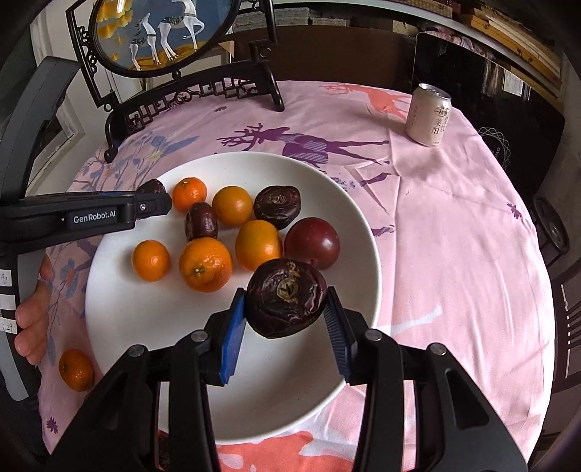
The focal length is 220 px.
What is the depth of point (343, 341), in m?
0.07
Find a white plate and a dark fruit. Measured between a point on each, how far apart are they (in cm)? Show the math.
White plate: pixel (285, 379), depth ≈ 12.5 cm
Dark fruit: pixel (285, 292), depth ≈ 10.9 cm
Gap in the image plane ≈ 6.5 cm
Depth gap = 12.5 - 10.9 = 1.6 cm
Total distance = √(gap in the image plane² + depth gap²) = √(6.5² + 1.6²) = 6.7 cm
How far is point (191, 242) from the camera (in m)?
0.15
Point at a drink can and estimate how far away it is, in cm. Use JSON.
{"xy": [430, 107], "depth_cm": 22.4}
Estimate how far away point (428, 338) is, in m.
0.13
